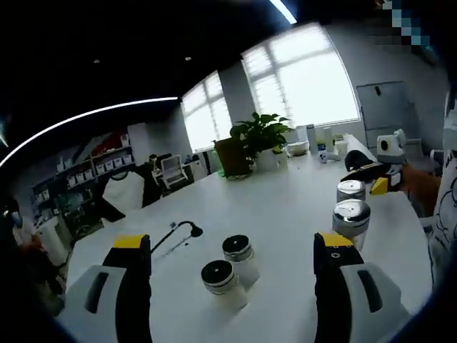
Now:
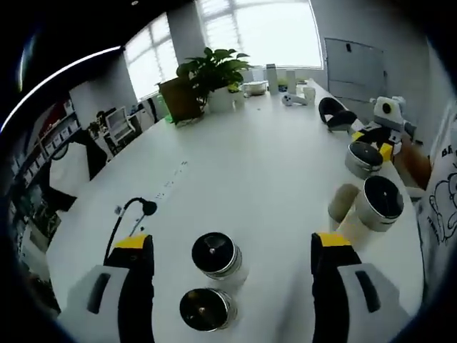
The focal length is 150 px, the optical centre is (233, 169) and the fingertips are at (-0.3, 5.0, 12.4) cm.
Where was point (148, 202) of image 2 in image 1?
[196, 227]
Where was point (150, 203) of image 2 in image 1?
[197, 228]
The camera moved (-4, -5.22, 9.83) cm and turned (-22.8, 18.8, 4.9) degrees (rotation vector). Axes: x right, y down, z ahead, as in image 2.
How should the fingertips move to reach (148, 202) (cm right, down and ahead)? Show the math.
Same point in image 1: (196, 227)
Lens distortion: significant, but it mostly cancels in the depth
Corrected for the turn = (196, 227) rotated by (22.8, -18.8, -4.9) degrees = (145, 173)
Shift in y = 173 - 202 = -29 px
Pixels from centre = 173 - 169 = 4 px
Depth = (focal length * move down - pixels from centre * move ahead) / shift = (150 * (-5.22) - 4 * 9.83) / (-29) = (-783 - 39.32) / (-29) = -822.32 / (-29) = 28.4 cm
Right of the camera: about -18.6 cm
Down from the camera: about 7.1 cm
From the fingertips = (right, down, depth) - fingertips = (-18.6, 7.1, 28.4) - (-0.3, 5.0, 12.4) = (-18.3, 2.1, 16.0) cm
Is that point where the fingertips would close? no
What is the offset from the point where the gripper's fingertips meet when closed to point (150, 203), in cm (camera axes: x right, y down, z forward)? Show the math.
Same point in image 1: (197, 228)
Lens distortion: significant, but it mostly cancels in the depth
Corrected for the turn = (197, 228) rotated by (22.8, -18.8, -4.9) degrees = (147, 174)
Shift in y = 174 - 203 = -29 px
Pixels from centre = 174 - 169 = 5 px
Depth = (focal length * move down - pixels from centre * move ahead) / shift = (150 * (-5.22) - 5 * 9.83) / (-29) = (-783 - 49.15) / (-29) = -832.15 / (-29) = 28.7 cm
Right of the camera: about -18.2 cm
Down from the camera: about 7.3 cm
From the fingertips = (right, down, depth) - fingertips = (-18.2, 7.3, 28.7) - (-0.3, 5.0, 12.4) = (-17.9, 2.3, 16.3) cm
Is that point where the fingertips would close? no
